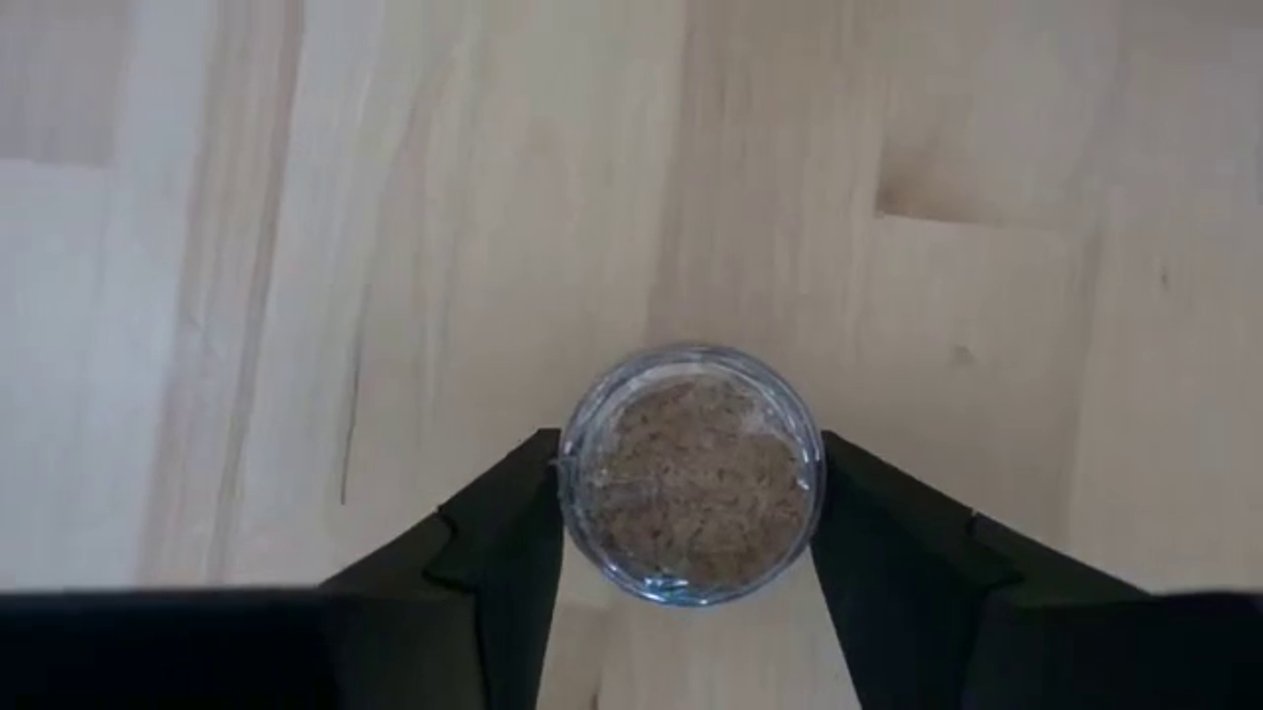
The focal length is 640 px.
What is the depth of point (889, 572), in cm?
7.5
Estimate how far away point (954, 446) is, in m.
0.139
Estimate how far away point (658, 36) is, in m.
0.147
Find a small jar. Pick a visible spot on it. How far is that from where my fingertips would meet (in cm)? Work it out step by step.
Where the fingertips would meet: at (690, 461), depth: about 10.9 cm
Small jar: at (691, 462), depth: about 8.6 cm
Ahead = object depth - fingertip depth = 8.6 - 10.9 = -2.3 cm
Right of the fingertips: about -0.2 cm
Down from the fingertips: about -0.4 cm
Distance = sqrt(ahead^2 + right^2 + down^2) = sqrt((-2.3)^2 + (-0.2)^2 + (-0.4)^2) = 2.3 cm
